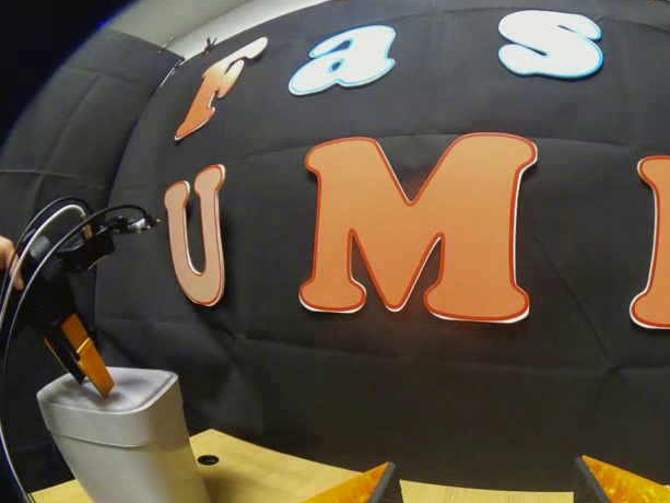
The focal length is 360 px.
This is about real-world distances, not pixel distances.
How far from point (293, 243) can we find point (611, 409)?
0.583m

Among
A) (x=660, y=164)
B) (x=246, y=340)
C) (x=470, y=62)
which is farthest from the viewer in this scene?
(x=246, y=340)

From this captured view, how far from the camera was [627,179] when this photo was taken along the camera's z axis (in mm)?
355

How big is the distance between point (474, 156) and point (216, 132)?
0.605m

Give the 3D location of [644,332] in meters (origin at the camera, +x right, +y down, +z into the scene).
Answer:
(0.403, 0.111, 0.318)

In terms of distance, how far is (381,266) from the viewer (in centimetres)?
50.1

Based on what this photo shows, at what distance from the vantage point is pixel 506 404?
409mm

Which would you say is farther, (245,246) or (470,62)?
(245,246)

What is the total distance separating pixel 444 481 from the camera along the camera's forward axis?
1.527 feet

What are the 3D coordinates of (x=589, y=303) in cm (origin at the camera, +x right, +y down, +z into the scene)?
(32.7, 6.8, 36.2)

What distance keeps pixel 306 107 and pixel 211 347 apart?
22.02 inches

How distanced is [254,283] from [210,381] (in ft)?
0.941

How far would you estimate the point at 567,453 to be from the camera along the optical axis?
1.178 ft

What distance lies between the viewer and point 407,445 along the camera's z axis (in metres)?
0.491

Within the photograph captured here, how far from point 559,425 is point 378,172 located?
1.693ft

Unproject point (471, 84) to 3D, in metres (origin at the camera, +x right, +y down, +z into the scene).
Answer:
(0.188, -0.324, 0.494)

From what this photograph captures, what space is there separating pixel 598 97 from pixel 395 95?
334 mm

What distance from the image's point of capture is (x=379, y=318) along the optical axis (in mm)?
503

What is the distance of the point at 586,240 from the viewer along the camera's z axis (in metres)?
0.374

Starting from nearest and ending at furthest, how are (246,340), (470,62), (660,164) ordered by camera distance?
(660,164) < (470,62) < (246,340)

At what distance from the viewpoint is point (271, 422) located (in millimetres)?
629

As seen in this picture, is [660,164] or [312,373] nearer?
[660,164]

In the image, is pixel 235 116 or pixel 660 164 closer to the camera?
pixel 660 164
